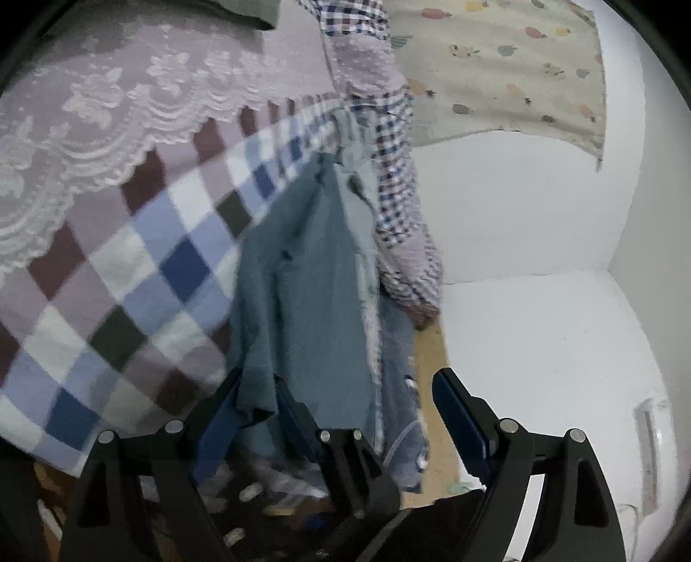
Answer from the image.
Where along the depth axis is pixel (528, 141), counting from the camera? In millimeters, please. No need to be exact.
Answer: 1057 mm.
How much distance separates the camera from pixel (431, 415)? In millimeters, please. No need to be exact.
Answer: 1259 mm.
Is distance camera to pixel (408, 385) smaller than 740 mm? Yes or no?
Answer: No.
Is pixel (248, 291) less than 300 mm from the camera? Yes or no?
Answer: Yes.
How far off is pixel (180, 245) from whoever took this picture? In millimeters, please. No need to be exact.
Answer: 106 mm.
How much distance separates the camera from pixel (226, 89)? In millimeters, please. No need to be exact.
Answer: 110 mm.
